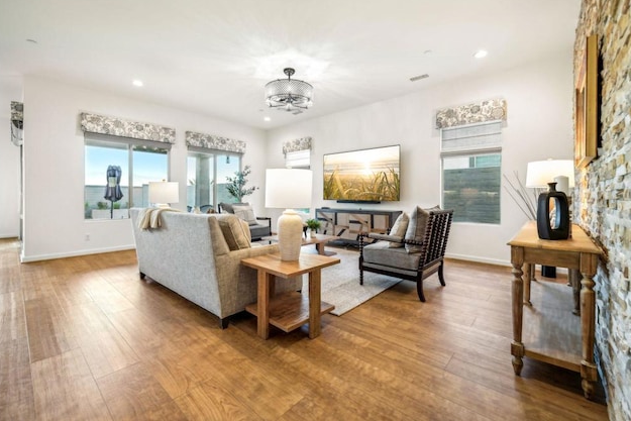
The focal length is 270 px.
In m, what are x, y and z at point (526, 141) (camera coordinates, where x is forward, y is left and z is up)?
(3.94, -3.07, 1.00)

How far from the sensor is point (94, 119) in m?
4.86

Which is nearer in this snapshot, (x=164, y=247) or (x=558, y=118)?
(x=164, y=247)

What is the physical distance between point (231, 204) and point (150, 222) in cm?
302

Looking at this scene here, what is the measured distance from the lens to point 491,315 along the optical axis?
244cm

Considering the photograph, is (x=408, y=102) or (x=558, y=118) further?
(x=408, y=102)

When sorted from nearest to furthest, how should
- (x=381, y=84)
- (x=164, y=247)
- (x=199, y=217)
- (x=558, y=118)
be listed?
(x=199, y=217), (x=164, y=247), (x=558, y=118), (x=381, y=84)

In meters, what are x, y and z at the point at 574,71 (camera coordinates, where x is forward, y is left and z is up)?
(3.21, -3.07, 1.65)

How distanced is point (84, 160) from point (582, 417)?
6.80 metres

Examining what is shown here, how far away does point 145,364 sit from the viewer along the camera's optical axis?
1742mm

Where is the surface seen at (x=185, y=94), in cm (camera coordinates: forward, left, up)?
(507, 243, 217)

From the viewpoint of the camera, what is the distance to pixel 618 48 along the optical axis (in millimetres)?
1234

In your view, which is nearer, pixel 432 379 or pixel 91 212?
pixel 432 379

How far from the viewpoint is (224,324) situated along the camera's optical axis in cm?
221

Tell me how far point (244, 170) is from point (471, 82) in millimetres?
5426

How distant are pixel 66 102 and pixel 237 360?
5494 mm

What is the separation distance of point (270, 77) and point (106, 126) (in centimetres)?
326

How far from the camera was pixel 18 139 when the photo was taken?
18.3ft

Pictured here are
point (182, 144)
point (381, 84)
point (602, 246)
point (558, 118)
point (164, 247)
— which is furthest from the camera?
point (182, 144)

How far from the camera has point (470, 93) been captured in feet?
14.4

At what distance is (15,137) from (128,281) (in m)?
5.10

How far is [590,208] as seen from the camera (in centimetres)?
207

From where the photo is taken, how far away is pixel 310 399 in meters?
1.45
